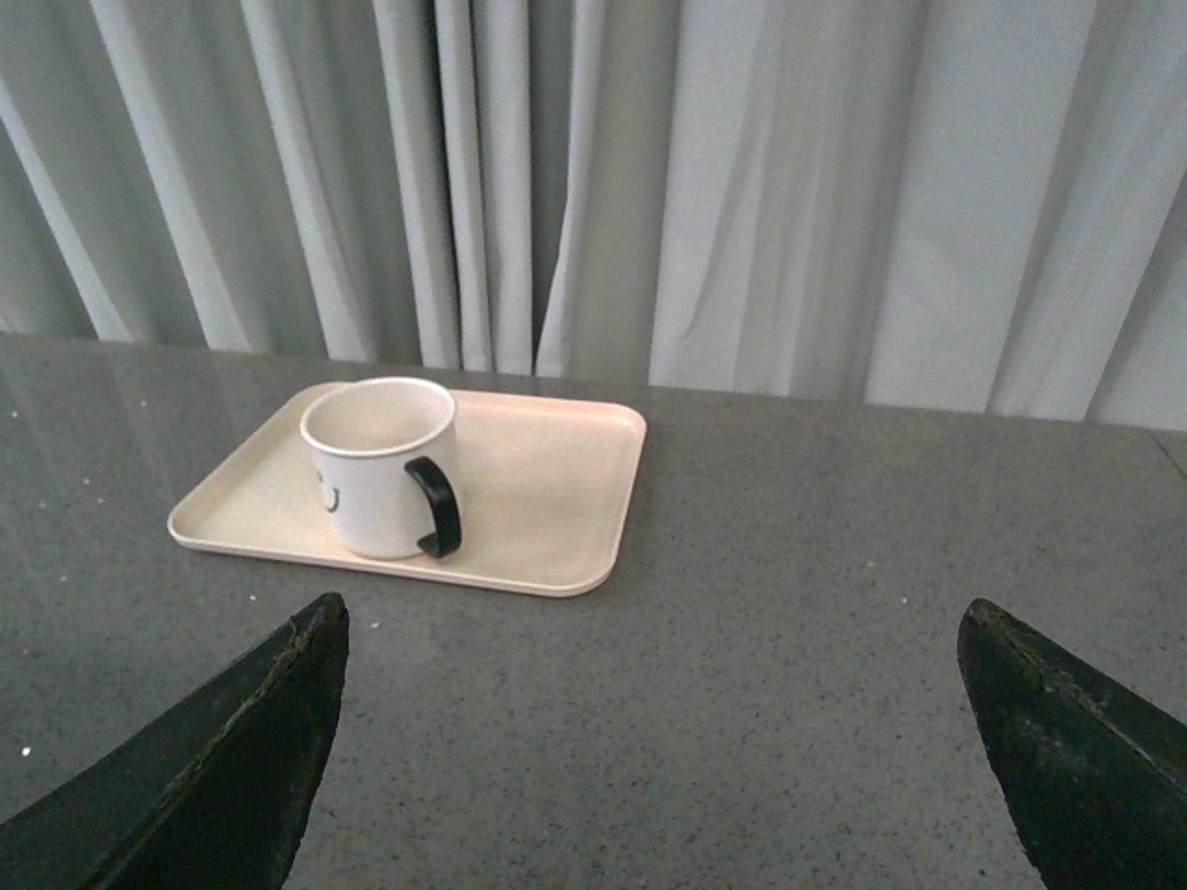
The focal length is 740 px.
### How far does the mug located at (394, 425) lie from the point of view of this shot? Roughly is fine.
50 cm

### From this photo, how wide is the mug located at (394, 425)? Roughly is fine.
8 cm

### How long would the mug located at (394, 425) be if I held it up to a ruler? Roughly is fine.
12 cm

